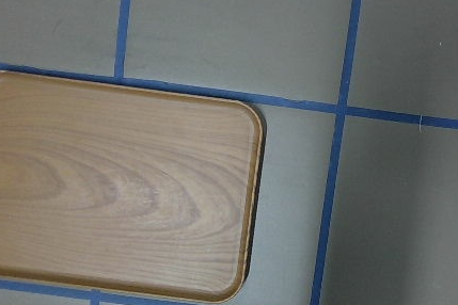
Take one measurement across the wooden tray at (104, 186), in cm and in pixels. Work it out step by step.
True size ≈ 22.3 cm
Edges: (97, 287), (122, 86)
Apparent size = √((122 − 97)² + (287 − 86)²) = 203 px
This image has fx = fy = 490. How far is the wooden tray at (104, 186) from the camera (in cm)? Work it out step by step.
Depth = focal length × true size ÷ apparent size = 490 × 22.3 ÷ 203 = 53.8 cm
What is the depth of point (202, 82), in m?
0.533
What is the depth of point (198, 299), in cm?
54.7
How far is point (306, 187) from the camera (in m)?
0.542
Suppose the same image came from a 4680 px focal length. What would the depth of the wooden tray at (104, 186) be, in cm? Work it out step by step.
Depth = focal length × true size ÷ apparent size = 4680 × 22.3 ÷ 203 = 514.1 cm
